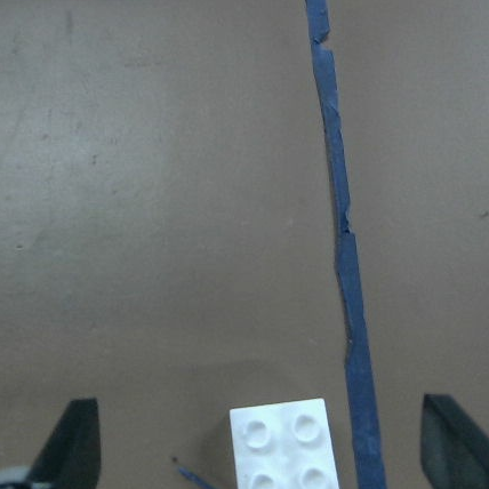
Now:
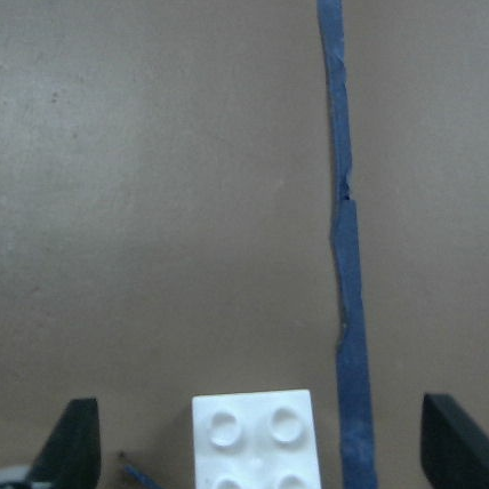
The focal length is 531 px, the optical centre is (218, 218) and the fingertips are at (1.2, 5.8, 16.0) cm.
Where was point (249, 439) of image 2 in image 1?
[277, 441]
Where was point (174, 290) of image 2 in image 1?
[207, 320]
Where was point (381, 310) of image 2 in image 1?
[381, 326]
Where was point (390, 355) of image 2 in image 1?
[391, 365]
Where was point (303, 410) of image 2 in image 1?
[319, 415]
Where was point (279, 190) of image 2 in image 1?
[289, 228]
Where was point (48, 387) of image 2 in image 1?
[110, 407]
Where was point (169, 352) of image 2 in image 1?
[207, 372]
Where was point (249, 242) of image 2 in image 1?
[267, 275]
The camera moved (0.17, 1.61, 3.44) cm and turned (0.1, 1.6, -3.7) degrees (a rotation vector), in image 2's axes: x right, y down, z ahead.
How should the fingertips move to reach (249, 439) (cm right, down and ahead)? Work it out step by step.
In image 1: (277, 441)
Lens distortion: small
Corrected for the turn = (277, 441) rotated by (-0.1, -1.6, 3.7) degrees = (248, 444)
Disparity in y = 444 - 439 = 5 px, too small to triangulate
Depth ≈ 13.7 cm
Right of the camera = (x - centre x) · depth / focal length = (249 - 218) · 13.7 / 531 = 0.8 cm
Down from the camera = (y - centre y) · depth / focal length = (439 - 218) · 13.7 / 531 = 5.7 cm
From the fingertips = (right, down, depth) - fingertips = (0.8, 5.7, 13.7) - (1.2, 5.8, 16.0) = (-0.4, -0.1, -2.3) cm
Between the fingers? yes
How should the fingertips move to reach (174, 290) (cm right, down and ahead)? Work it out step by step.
In image 1: (207, 320)
Lens distortion: small
Corrected for the turn = (207, 320) rotated by (-0.1, -1.6, 3.7) degrees = (186, 320)
Disparity in y = 320 - 290 = 30 px
Pixels from centre = 320 - 218 = 102 px
Depth = (focal length · move down - pixels from centre · move ahead) / disparity = (531 · 1.61 - 102 · 3.44) / 30 = (854.91 - 350.88) / 30 = 504.03 / 30 = 16.8 cm
Right of the camera = (x - centre x) · depth / focal length = (174 - 218) · 16.8 / 531 = -1.4 cm
Down from the camera = (y - centre y) · depth / focal length = (290 - 218) · 16.8 / 531 = 2.3 cm
From the fingertips = (right, down, depth) - fingertips = (-1.4, 2.3, 16.8) - (1.2, 5.8, 16.0) = (-2.6, -3.5, 0.8) cm
Between the fingers? no
